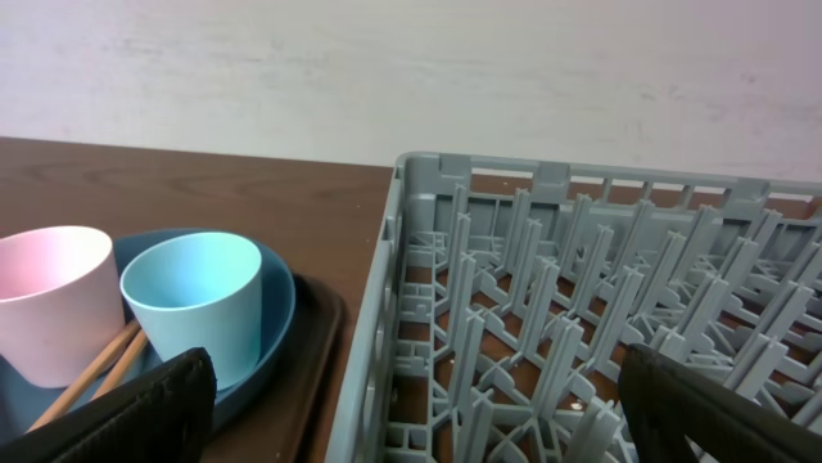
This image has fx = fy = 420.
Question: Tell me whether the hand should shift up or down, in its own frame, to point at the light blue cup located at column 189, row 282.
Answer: down

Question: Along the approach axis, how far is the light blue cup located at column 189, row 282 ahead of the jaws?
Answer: 6.5 inches

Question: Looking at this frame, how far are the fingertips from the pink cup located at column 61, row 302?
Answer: 9.1 inches

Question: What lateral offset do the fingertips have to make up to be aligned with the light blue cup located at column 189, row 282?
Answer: 5.8 inches to the left

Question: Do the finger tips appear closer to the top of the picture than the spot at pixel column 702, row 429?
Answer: yes

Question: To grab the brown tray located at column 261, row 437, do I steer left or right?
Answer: left

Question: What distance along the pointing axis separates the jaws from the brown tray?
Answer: 3.9 inches

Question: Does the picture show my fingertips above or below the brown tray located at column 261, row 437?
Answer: above

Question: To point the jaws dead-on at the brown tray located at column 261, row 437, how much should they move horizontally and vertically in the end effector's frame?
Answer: 3.4 inches to the left and 5.6 inches down

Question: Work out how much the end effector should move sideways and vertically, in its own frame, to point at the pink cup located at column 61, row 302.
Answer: 7.5 inches to the left and 2.4 inches down

